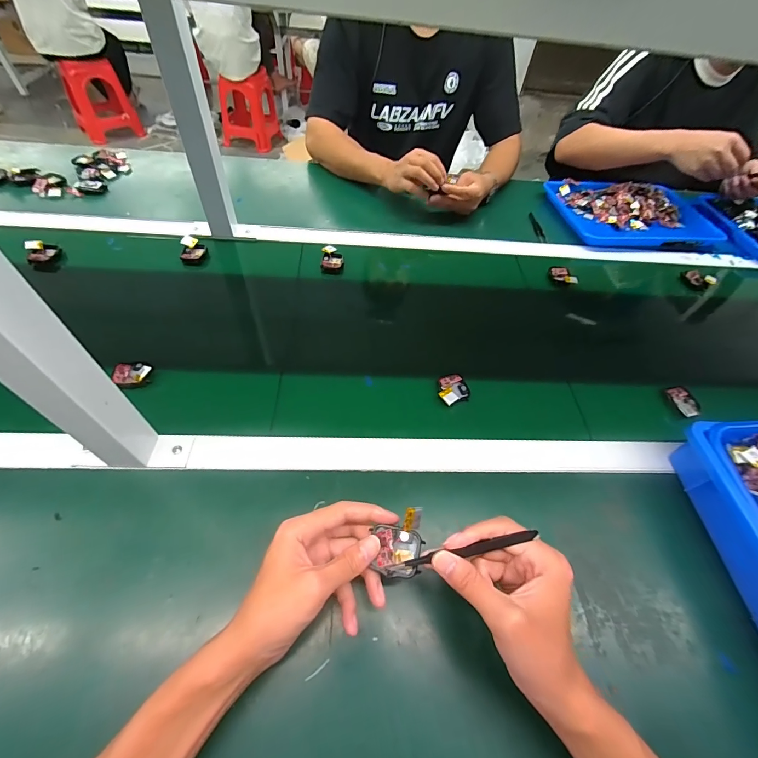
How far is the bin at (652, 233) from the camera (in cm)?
81.1
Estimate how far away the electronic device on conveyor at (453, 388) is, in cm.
48.5
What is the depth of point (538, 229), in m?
0.763
